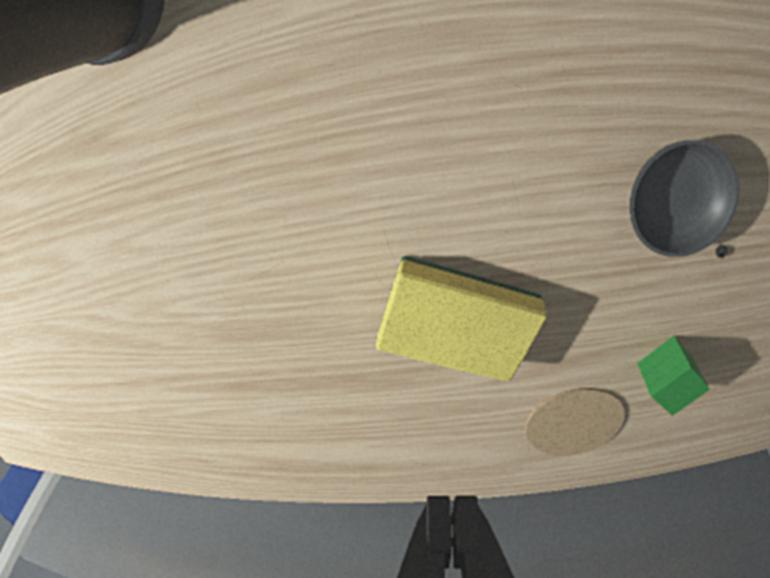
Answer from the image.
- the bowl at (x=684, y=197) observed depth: 291 millimeters
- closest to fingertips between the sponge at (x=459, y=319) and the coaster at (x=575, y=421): The sponge
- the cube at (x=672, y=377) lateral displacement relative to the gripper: 195 millimeters to the right
